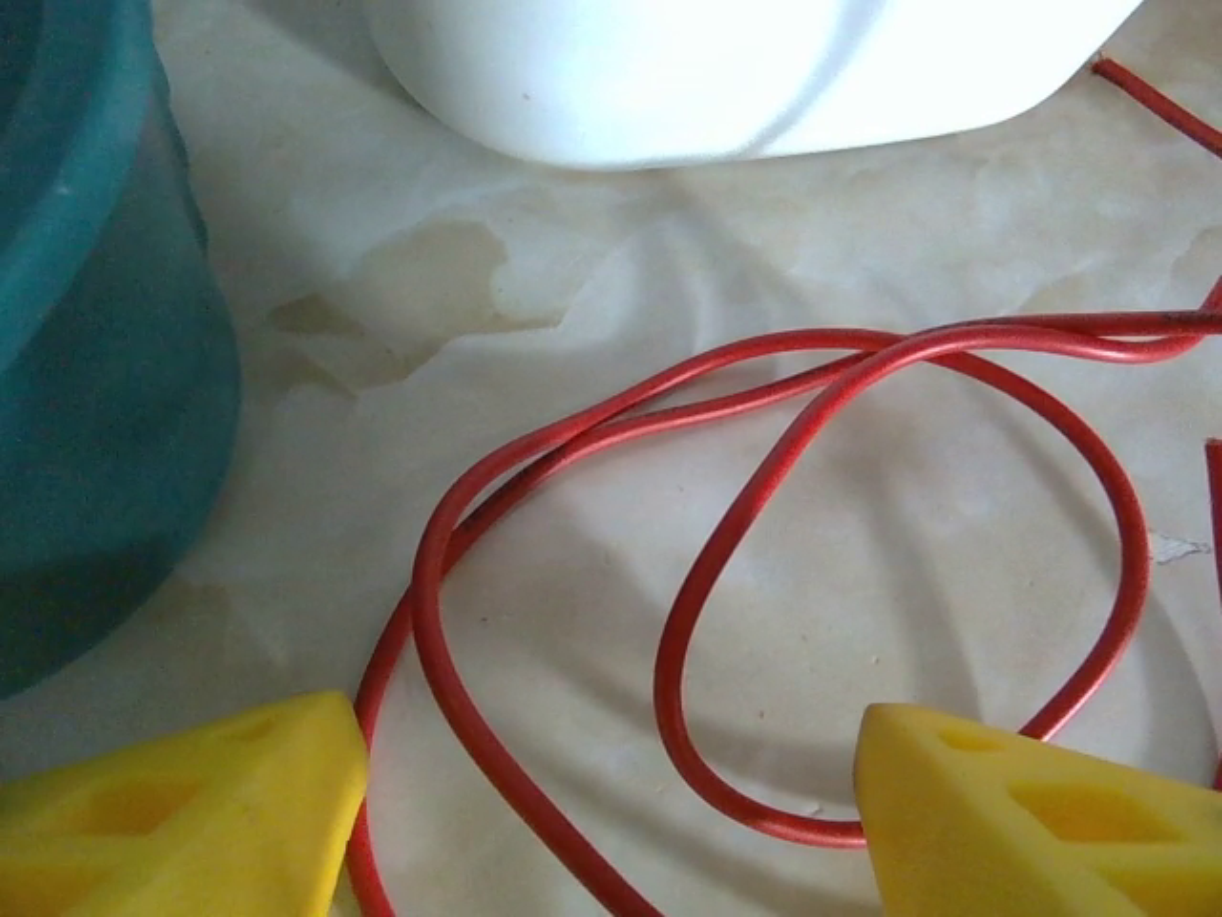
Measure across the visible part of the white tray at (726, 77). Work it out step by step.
Physical size ≈ 12.0 cm
Edges: (401, 85), (1062, 85)
Apparent size = 1062 - 401 = 661 px
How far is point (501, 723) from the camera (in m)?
0.100
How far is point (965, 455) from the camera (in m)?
0.123
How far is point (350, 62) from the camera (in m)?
0.141
